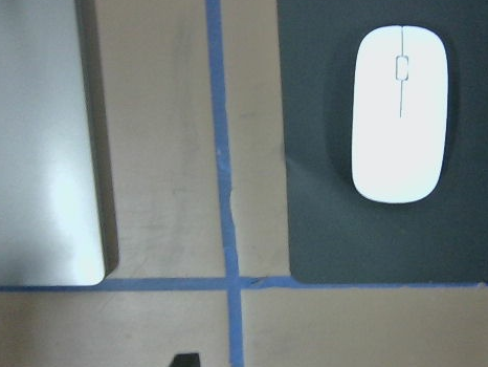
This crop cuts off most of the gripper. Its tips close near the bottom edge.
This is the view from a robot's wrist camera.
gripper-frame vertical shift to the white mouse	up 3.5 in
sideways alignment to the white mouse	right 1.7 in
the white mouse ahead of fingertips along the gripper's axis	6.0 in
